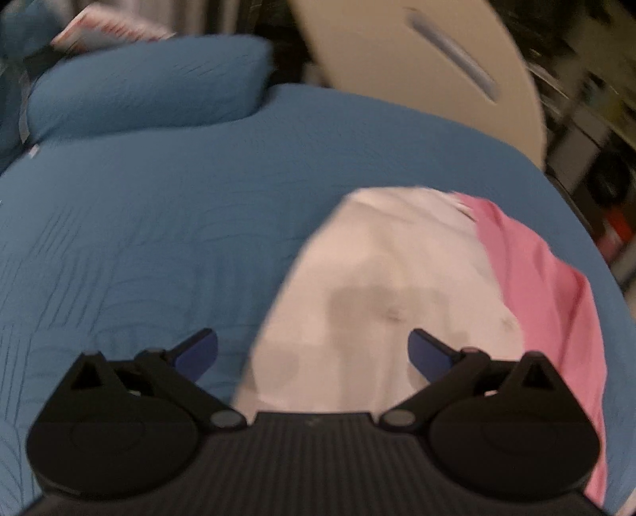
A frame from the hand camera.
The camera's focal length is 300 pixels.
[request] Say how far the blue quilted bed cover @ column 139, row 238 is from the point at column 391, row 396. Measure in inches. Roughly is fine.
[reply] 10
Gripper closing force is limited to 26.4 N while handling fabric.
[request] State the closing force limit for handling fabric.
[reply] 26.4 N
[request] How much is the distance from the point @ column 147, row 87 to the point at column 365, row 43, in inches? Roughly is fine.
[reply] 24
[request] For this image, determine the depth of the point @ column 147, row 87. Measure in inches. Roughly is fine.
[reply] 16
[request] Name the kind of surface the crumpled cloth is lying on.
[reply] A blue quilted cover.
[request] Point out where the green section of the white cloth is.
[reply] The section beside the white part is pink, not green, and it is on the right side of the cloth.
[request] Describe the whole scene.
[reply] A two-fingered black gripper is held over a blue quilted surface where a white and pink cloth lies. A rolled or padded blue shape sits at the upper left, and a beige panel with a slot stands at the back. The cluttered area at the upper right is dark and blurry.
